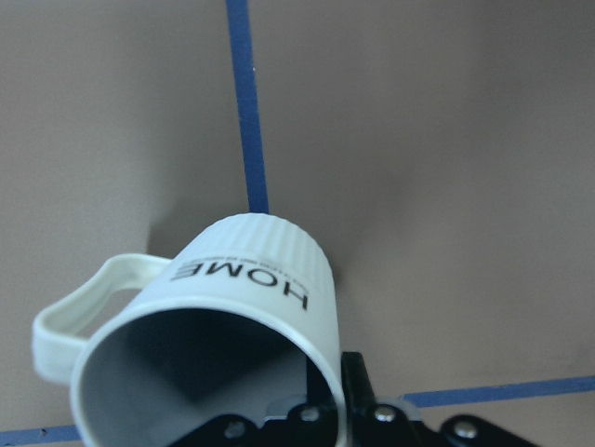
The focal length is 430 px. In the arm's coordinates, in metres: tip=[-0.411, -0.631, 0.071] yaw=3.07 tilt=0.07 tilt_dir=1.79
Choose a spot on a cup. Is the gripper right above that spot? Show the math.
Cup: pixel (228, 330)
Where the gripper would land: (321, 307)
Offset right in the image ~ -0.050 m
Offset up in the image ~ -0.007 m
Image right, in the arm's axes = (cos(yaw), sin(yaw)) = (cos(3.07), sin(3.07)) = (-0.997, 0.072)
Image up, in the arm's axes = (-sin(yaw), cos(yaw)) = (-0.072, -0.997)
Move = offset right * image right + offset up * image up = -0.050 * (-0.997, 0.072) + (-0.007) * (-0.072, -0.997) = (0.050, 0.003) m
Target = tip + move = (-0.411, -0.631) + (0.050, 0.003) = (-0.361, -0.628) m
Distance to move = sqrt(0.050**2 + 0.003**2) = 0.050 m
Lined up (within 0.02 m)? 0.050 >= 0.02, so no
